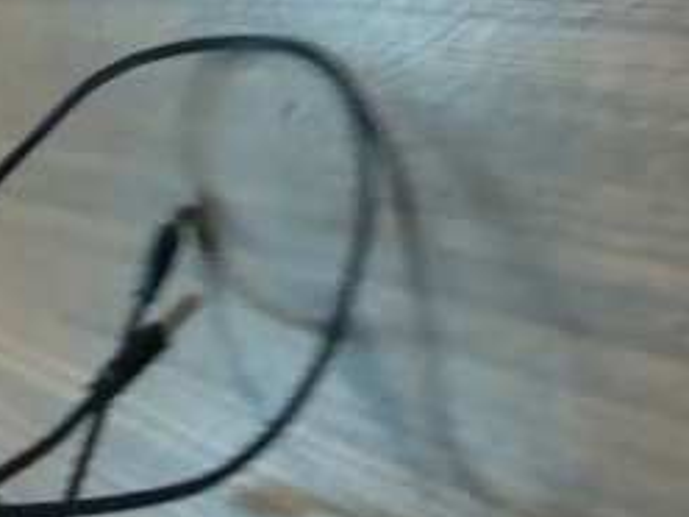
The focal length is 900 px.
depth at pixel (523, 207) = 20 cm.
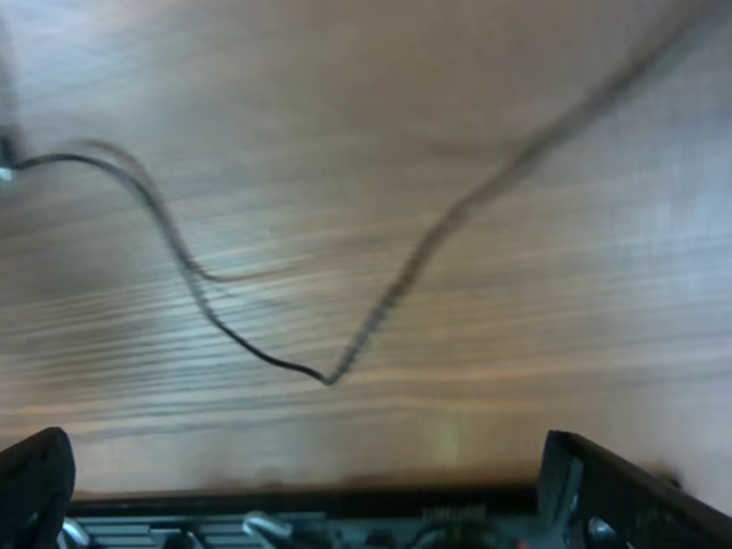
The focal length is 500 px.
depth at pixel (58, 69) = 21 cm.
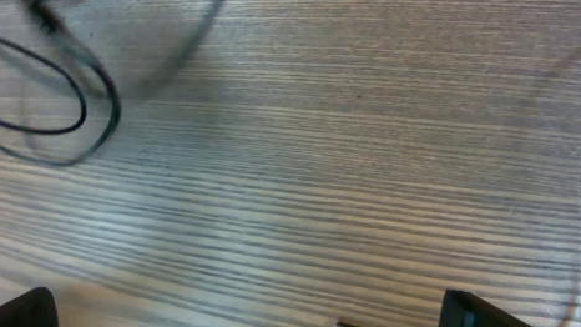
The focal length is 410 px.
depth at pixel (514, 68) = 20 cm.
